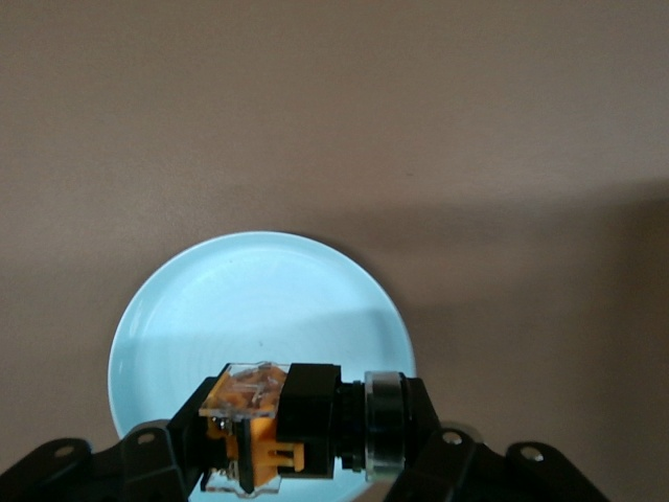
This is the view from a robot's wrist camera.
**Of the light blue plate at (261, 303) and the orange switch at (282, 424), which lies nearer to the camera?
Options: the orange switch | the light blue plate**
the orange switch

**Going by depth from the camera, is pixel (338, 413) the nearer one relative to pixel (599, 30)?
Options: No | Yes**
Yes

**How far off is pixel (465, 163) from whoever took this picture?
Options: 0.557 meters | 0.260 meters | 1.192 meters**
0.260 meters

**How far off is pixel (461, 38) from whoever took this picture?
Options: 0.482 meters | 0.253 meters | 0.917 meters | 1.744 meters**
0.253 meters

